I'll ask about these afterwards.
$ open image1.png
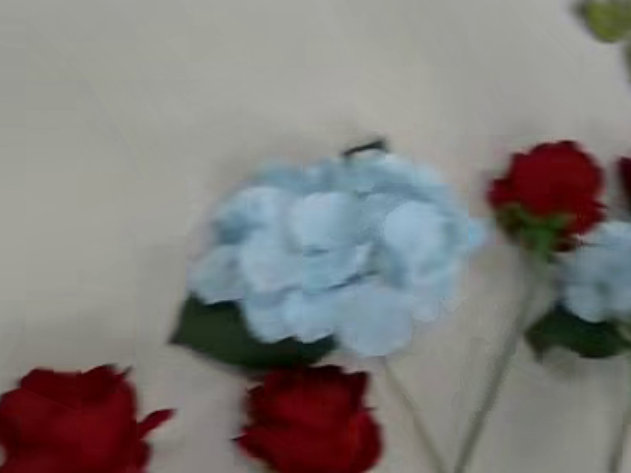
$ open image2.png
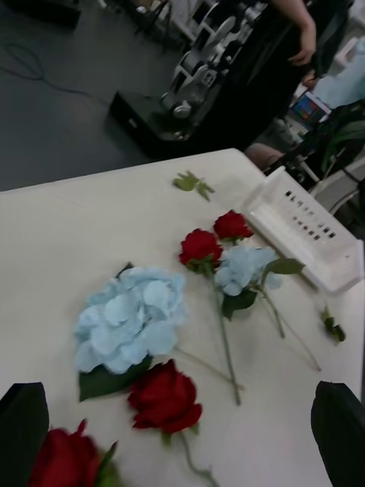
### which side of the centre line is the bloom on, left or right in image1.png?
Right.

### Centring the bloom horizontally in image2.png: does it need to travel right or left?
Right.

